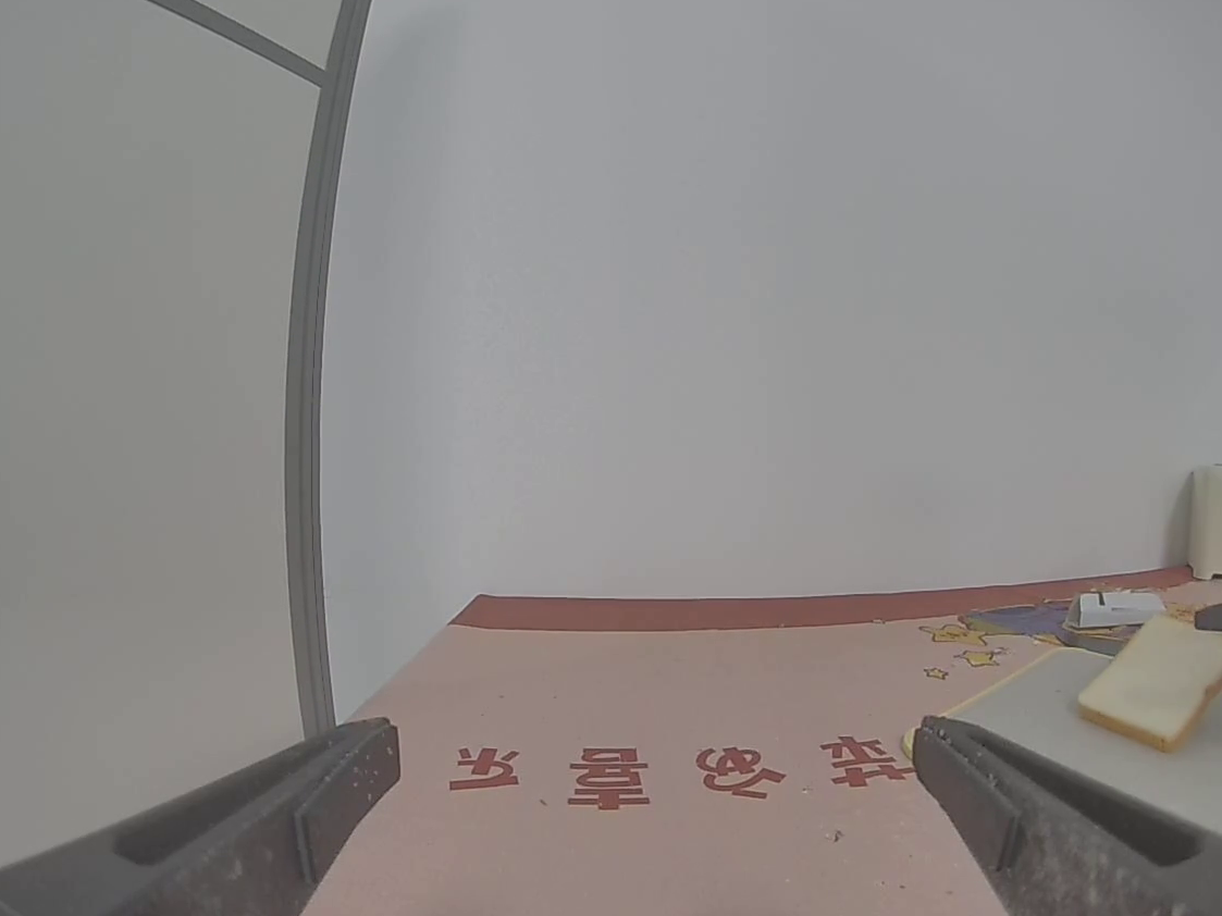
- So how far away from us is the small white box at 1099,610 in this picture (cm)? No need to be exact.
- The small white box at 1099,610 sits about 46 centimeters away.
